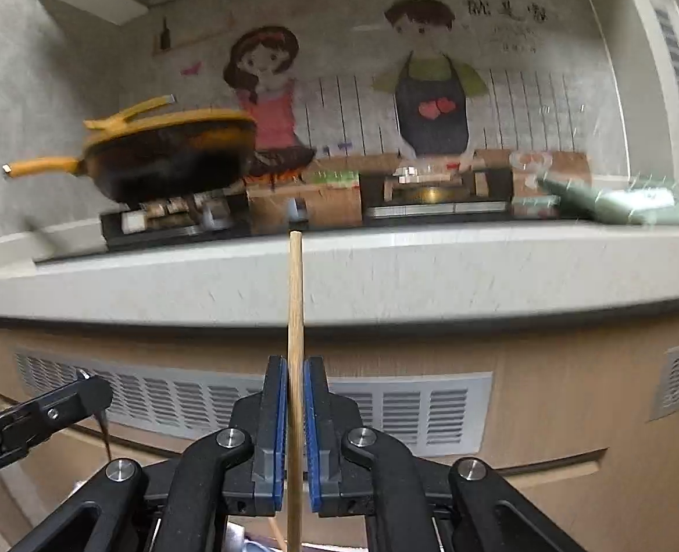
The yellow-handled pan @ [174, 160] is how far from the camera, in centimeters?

44.0 cm.

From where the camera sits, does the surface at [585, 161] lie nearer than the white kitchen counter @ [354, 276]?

No.

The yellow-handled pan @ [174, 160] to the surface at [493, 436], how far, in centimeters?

Just about 50.0 cm.

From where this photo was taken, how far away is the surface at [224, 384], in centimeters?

I'd estimate 28.9 cm.

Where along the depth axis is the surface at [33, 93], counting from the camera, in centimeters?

It's about 50.1 cm away.

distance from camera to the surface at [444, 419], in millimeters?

Estimated at 267 mm.

